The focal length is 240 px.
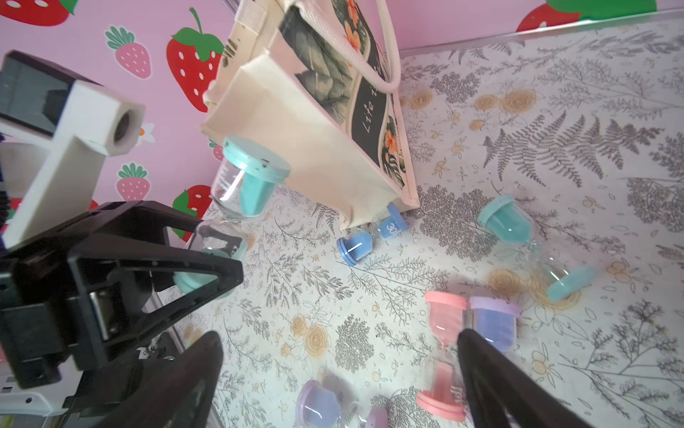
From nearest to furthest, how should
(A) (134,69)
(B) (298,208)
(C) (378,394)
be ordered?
(C) (378,394)
(B) (298,208)
(A) (134,69)

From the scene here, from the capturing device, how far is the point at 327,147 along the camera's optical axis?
0.27 metres

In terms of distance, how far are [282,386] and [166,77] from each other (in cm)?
70.2

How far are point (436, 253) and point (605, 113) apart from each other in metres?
0.25

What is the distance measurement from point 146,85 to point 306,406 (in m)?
0.72

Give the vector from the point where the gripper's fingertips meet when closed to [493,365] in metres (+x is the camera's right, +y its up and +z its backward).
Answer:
(0.048, 0.005, 0.021)

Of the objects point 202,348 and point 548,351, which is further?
point 548,351

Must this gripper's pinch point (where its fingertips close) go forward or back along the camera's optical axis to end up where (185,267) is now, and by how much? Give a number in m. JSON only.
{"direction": "forward", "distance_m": 0.030}

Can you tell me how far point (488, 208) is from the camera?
264mm

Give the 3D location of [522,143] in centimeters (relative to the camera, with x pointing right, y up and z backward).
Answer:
(24.2, 8.1, -31.4)

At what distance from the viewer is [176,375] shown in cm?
7.2

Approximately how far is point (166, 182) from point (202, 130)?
1.818 feet

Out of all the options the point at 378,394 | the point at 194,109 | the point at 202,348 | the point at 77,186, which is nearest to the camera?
the point at 202,348

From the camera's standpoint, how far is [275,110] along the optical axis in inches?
9.56

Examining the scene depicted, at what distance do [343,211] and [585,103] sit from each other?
0.33m

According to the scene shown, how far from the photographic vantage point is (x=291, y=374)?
34.8cm

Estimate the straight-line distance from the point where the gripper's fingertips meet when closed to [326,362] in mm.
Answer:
276

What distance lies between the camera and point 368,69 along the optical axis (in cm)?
25.1

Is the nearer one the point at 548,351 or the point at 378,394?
the point at 548,351

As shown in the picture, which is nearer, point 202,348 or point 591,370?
point 202,348

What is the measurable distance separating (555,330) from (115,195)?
84.3 centimetres

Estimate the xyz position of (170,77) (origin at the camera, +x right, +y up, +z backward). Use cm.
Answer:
(-42.6, 31.3, -61.0)

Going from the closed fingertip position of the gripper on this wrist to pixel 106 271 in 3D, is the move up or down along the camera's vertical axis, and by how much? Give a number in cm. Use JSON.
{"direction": "up", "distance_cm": 2.5}

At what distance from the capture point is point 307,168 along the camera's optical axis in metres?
0.30

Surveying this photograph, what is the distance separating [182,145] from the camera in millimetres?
663

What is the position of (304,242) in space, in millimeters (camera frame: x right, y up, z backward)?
(-62, -56, -441)

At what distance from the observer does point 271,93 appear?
0.745ft
